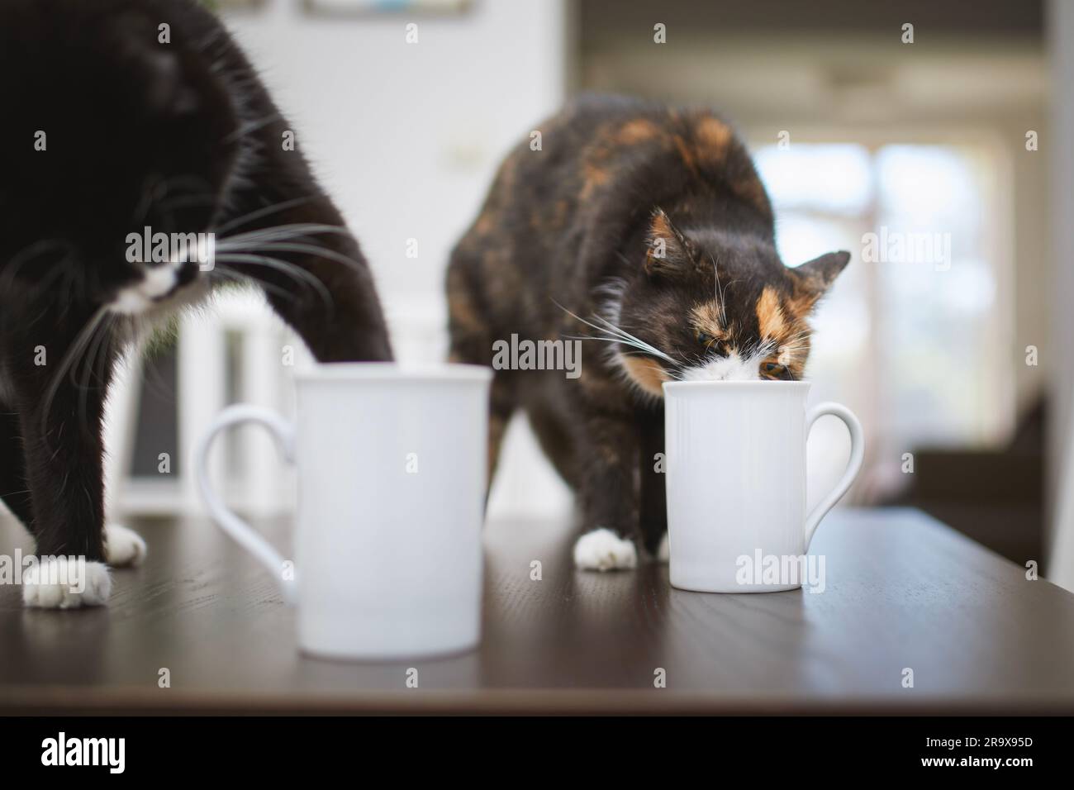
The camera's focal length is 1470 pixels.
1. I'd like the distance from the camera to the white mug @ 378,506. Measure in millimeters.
499
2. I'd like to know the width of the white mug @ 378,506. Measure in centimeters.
9.3
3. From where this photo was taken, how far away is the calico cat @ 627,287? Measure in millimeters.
810
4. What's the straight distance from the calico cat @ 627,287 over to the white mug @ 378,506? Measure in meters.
0.342
